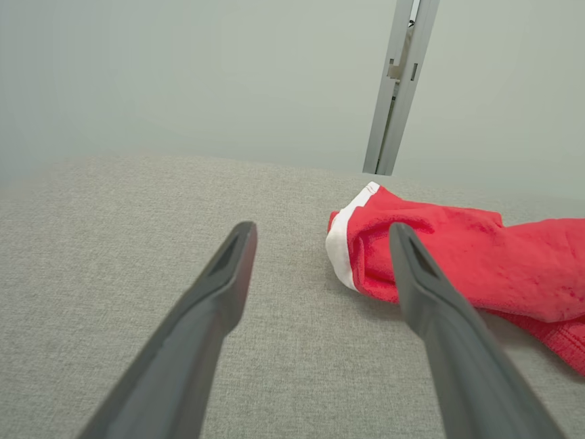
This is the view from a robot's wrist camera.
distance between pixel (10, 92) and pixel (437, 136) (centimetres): 100.1
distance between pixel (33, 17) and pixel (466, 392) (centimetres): 95.6
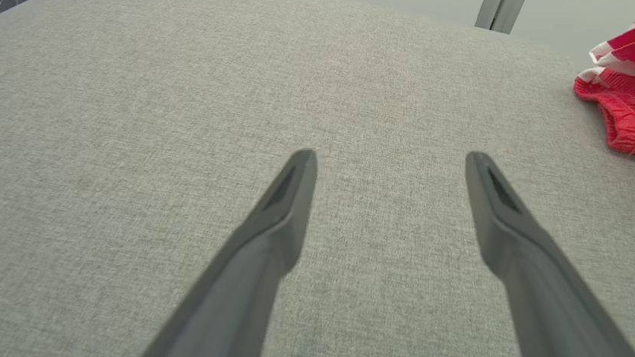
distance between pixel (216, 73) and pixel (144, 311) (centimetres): 16.8
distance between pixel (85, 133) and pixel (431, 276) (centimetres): 21.0
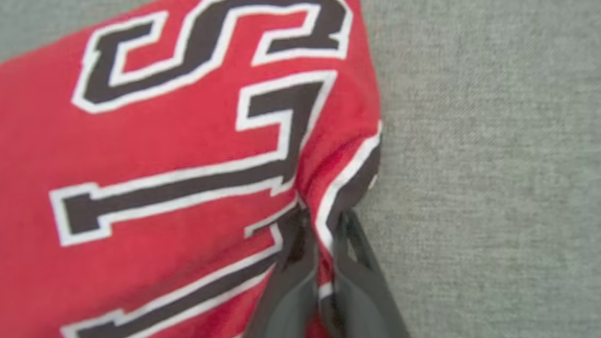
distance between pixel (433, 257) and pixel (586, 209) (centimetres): 4.5
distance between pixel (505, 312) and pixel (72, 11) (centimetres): 18.1
